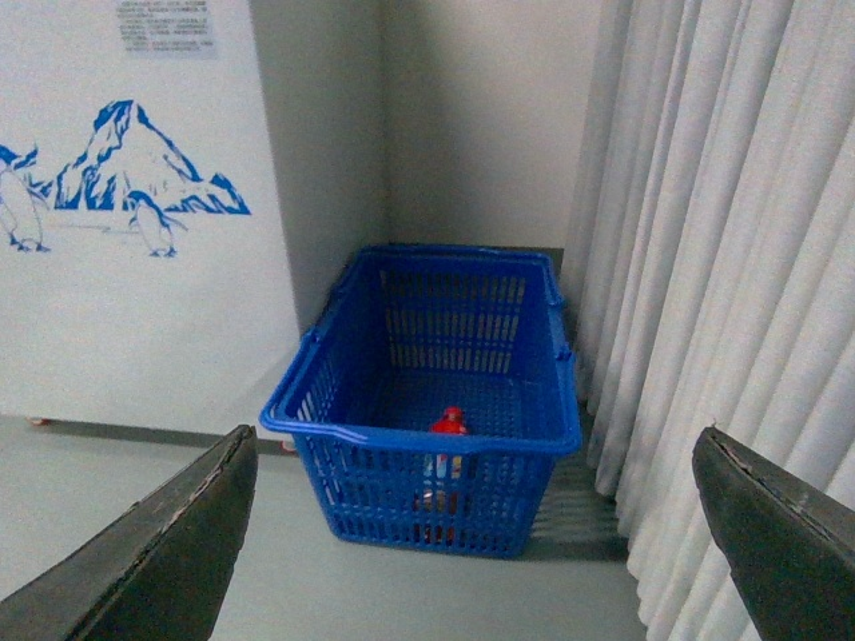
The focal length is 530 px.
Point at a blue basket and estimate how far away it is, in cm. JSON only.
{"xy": [425, 330], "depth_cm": 97.8}
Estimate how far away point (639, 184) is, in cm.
64.2
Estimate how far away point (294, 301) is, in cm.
66.9
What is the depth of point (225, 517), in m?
0.086
